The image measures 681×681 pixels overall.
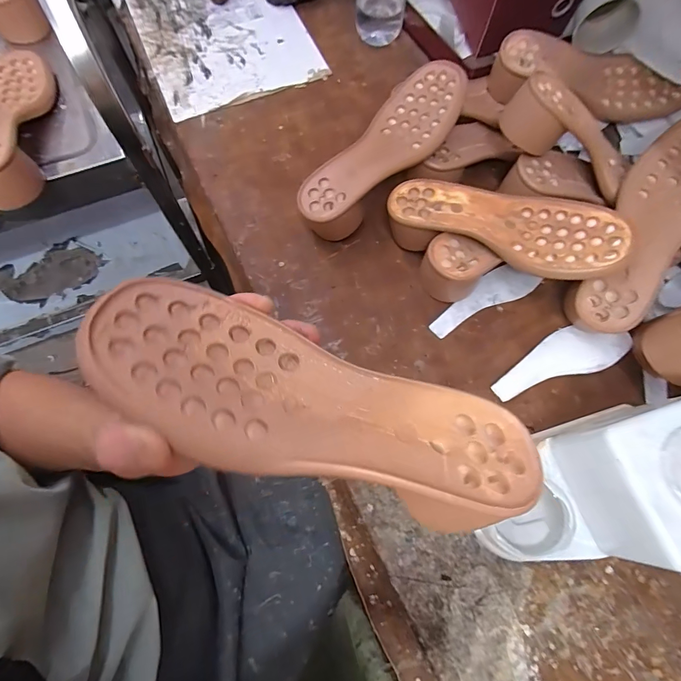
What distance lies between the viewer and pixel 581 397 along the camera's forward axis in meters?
0.404

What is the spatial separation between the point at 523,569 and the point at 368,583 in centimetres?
15.8

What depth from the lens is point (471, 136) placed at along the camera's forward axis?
1.611ft

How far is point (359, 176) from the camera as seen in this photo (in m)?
0.421

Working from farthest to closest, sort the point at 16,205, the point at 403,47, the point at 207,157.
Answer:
the point at 403,47
the point at 207,157
the point at 16,205

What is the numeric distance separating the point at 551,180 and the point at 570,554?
38.3 cm

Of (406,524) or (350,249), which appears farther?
(350,249)

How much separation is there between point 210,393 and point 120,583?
0.706 feet

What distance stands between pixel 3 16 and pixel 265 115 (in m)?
0.357

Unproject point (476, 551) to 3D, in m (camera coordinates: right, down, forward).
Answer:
(0.126, 0.196, 0.352)

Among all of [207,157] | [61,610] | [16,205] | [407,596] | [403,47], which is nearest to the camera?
[61,610]

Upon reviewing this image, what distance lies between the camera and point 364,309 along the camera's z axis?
0.434m

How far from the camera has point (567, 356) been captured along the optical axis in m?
0.408

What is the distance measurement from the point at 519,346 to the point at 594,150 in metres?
0.226

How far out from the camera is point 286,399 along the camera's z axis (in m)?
0.205

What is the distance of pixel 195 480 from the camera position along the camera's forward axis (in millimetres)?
458

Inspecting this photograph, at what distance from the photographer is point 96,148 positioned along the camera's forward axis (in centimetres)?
45.8

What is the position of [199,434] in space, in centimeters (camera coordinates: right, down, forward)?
(-6.8, 4.5, 18.3)

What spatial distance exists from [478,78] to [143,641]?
0.705m

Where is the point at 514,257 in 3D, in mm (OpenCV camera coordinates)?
(184, -87, 401)

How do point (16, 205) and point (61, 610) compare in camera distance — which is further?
point (16, 205)

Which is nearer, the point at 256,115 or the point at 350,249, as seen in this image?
the point at 350,249

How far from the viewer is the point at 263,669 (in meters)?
0.405
